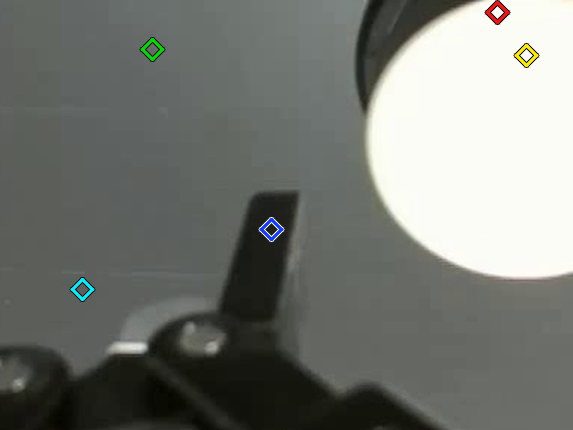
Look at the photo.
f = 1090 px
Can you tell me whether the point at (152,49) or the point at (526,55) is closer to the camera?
point at (526,55)
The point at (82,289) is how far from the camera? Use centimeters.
36.6
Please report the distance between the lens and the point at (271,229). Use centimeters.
14.2
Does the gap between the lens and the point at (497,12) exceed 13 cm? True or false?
True.
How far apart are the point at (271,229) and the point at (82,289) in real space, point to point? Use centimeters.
23.3
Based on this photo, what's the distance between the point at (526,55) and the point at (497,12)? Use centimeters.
0.9
